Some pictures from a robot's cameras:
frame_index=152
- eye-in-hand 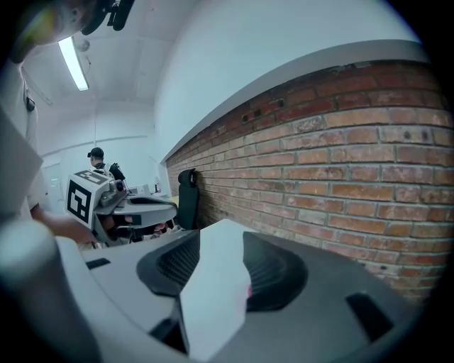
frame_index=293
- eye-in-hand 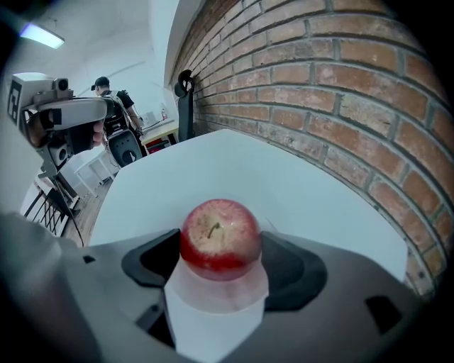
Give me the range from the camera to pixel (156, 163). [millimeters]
About 374 millimeters.

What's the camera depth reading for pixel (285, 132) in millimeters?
Roughly 275 millimeters.

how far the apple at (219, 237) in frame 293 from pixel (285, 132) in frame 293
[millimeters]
Around 337 millimeters, point to point.

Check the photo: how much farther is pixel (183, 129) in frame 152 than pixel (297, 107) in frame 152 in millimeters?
474 millimeters.

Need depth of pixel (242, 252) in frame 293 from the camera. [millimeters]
About 66 millimeters.

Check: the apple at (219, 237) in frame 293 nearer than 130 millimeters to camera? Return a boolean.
true

